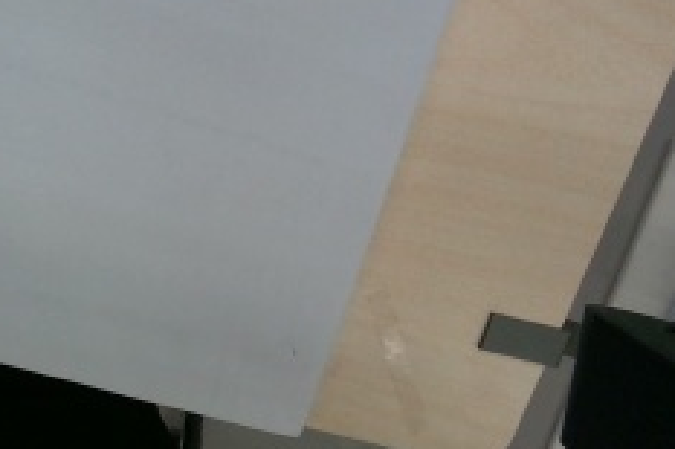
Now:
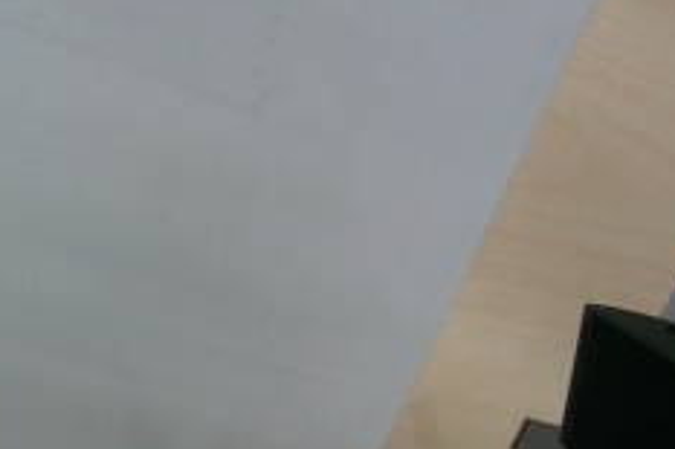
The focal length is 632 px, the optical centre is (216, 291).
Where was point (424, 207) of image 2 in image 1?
[354, 76]
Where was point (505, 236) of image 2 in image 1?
[447, 115]
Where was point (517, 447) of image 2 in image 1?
[484, 344]
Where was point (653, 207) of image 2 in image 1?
[596, 80]
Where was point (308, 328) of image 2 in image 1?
[250, 206]
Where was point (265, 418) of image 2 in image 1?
[214, 302]
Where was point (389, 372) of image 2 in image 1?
[336, 251]
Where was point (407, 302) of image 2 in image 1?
[346, 176]
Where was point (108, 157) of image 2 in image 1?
[49, 39]
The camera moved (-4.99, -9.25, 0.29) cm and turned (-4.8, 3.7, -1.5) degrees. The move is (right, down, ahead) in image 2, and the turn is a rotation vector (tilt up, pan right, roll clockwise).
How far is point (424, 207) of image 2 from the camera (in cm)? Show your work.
Same point in image 1: (354, 76)
Lens distortion: small
Without the rotation = (354, 76) rotated by (4.8, -3.7, 1.5) degrees = (322, 21)
Parallax in y = 21 − 207 = -186 px
Pixels from centre = 21 − 291 = -270 px
Depth = (focal length × move down − pixels from centre × move ahead) / parallax = (632 × (-9.25) − (-270) × 0.29) / (-186) = (-5846 − (-78.3)) / (-186) = -5767.7 / (-186) = 31.0 cm
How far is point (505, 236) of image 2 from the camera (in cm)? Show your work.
Same point in image 1: (447, 115)
Lens distortion: small
Without the rotation = (447, 115) rotated by (4.8, -3.7, 1.5) degrees = (412, 67)
Parallax in y = 67 − 236 = -169 px
Pixels from centre = 67 − 291 = -224 px
Depth = (focal length × move down − pixels from centre × move ahead) / parallax = (632 × (-9.25) − (-224) × 0.29) / (-169) = (-5846 − (-64.96)) / (-169) = -5781.04 / (-169) = 34.2 cm
